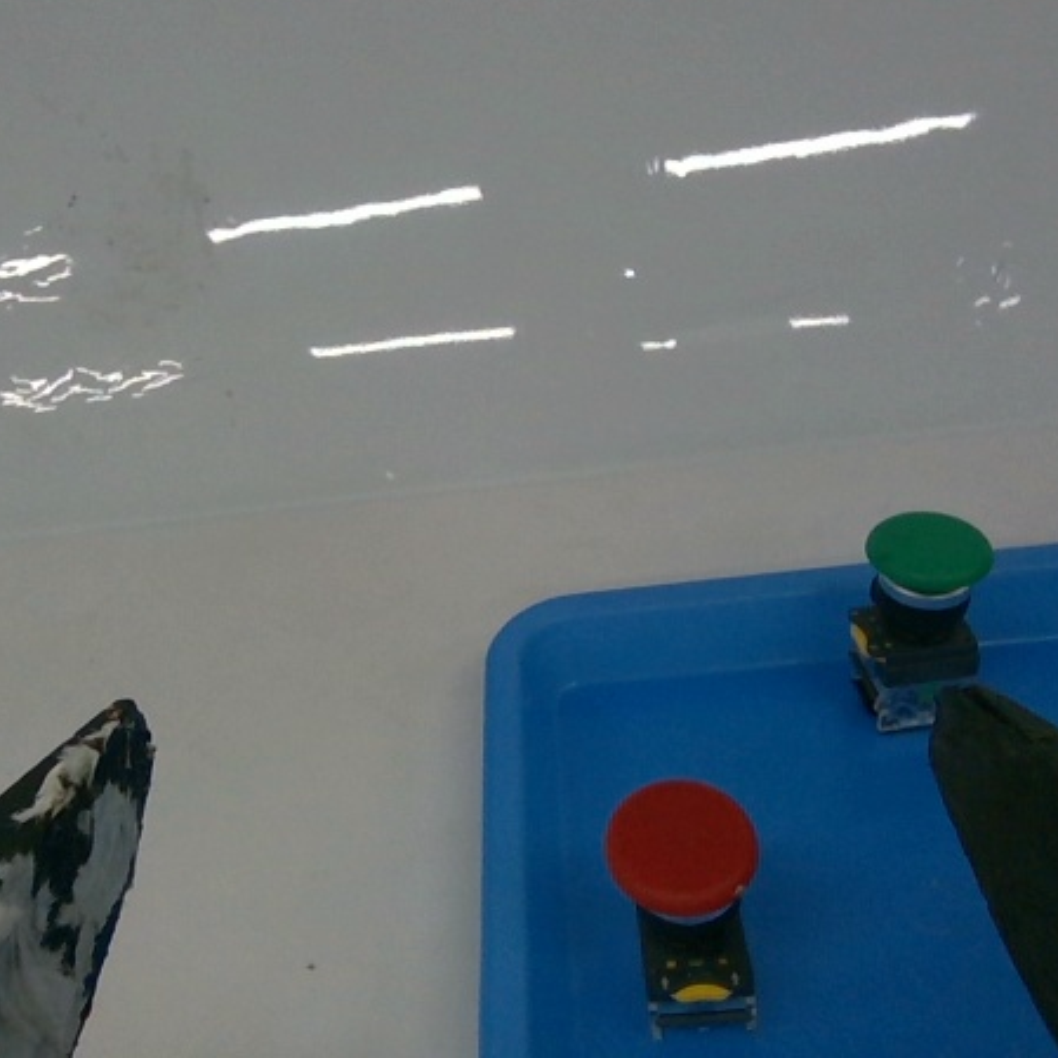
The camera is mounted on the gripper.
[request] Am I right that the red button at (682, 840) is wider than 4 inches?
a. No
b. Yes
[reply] a. No
